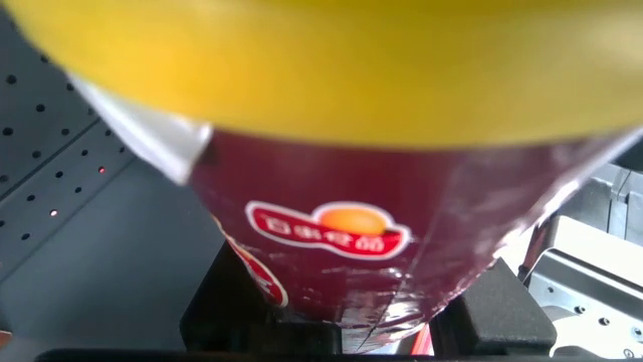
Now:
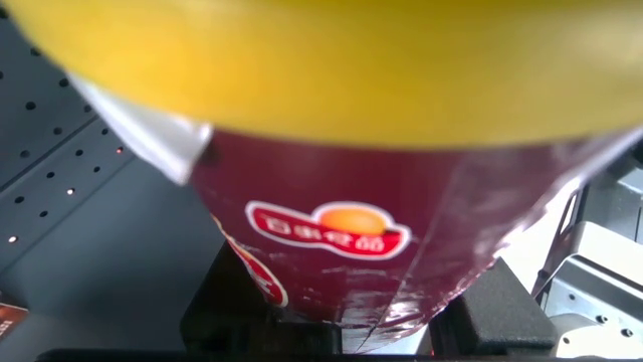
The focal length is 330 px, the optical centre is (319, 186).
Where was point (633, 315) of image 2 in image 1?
[611, 305]
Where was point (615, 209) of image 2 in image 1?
[587, 203]
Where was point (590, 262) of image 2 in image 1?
[566, 256]
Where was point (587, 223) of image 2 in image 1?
[561, 217]
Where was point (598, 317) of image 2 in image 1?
[576, 308]
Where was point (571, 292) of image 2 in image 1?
[549, 284]
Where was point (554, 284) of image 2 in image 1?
[533, 277]
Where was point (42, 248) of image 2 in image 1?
[25, 270]
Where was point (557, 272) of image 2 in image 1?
[535, 266]
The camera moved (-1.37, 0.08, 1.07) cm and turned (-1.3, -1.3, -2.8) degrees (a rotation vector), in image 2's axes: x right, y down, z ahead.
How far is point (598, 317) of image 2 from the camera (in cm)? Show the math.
Match in image 1: (576, 308)
Lens distortion: small
With the camera's turn undone = (576, 308) rotated by (1.3, 1.3, 2.8) degrees = (580, 314)
Parallax in x = 580 − 598 = -18 px
Pixels from centre = 580 − 319 = 261 px
Depth = (focal length × move right − pixels from centre × move ahead) / parallax = (330 × (-1.37) − 261 × 1.07) / (-18) = (-452.1 − 279.27) / (-18) = -731.37 / (-18) = 40.6 cm
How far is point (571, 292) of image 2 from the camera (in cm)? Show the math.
Match in image 1: (549, 284)
Lens distortion: small
With the camera's turn undone = (549, 284) rotated by (1.3, 1.3, 2.8) degrees = (554, 289)
Parallax in x = 554 − 571 = -17 px
Pixels from centre = 554 − 319 = 235 px
Depth = (focal length × move right − pixels from centre × move ahead) / parallax = (330 × (-1.37) − 235 × 1.07) / (-17) = (-452.1 − 251.45) / (-17) = -703.55 / (-17) = 41.4 cm
